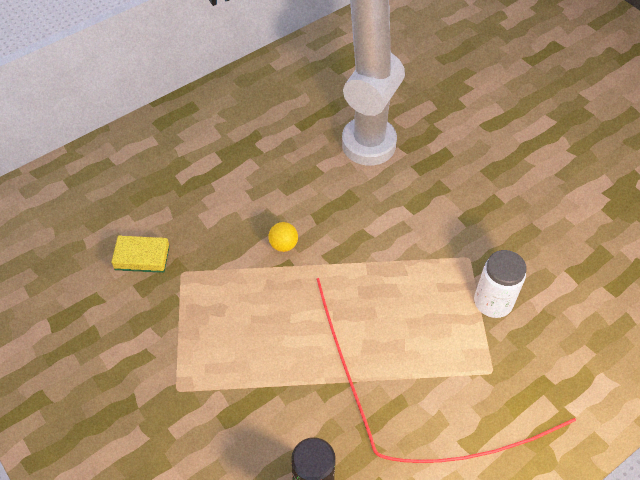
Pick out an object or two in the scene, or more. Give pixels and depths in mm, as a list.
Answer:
- sponge (140, 254): 1478 mm

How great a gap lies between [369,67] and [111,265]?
61.4cm

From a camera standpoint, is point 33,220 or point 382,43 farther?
point 33,220

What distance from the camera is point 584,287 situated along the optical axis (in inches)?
58.16

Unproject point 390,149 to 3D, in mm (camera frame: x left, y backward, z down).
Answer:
(-146, -1624, -188)

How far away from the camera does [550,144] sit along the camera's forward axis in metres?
1.68

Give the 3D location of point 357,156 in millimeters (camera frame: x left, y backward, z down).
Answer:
(-78, -1621, -173)

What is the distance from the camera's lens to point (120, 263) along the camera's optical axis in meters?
1.47

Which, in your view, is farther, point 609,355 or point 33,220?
point 33,220

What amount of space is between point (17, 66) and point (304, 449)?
0.88 meters

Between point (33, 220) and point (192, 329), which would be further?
point (33, 220)

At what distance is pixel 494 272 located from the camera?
1345 mm

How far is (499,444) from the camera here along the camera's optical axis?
130.5 cm

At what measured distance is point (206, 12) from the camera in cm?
165.8

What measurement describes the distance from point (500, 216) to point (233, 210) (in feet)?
1.76

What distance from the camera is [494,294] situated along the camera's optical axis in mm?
1371

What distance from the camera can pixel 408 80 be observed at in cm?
178.2

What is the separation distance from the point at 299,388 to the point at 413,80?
79.1 cm
